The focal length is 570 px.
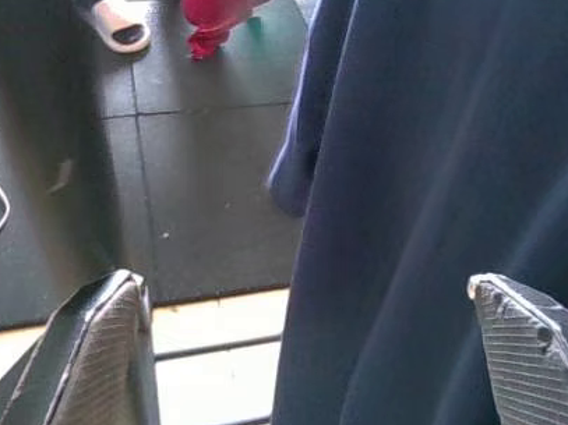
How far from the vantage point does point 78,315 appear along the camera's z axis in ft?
0.289

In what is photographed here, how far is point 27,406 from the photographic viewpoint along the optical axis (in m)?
0.070

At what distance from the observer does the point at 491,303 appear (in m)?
0.107

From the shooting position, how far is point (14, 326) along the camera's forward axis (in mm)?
871

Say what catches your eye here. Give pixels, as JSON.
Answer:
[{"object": "navy shirt", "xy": [491, 92]}]

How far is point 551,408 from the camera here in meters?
0.084

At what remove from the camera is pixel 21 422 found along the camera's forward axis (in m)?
0.068

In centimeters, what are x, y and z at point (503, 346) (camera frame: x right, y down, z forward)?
(3.9, 2.4, 10.2)

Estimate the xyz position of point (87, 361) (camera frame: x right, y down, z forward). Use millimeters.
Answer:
(-28, 21, 80)

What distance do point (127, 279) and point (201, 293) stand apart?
0.839 meters

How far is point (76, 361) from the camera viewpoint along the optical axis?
0.256ft

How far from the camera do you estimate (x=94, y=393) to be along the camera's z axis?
0.081m
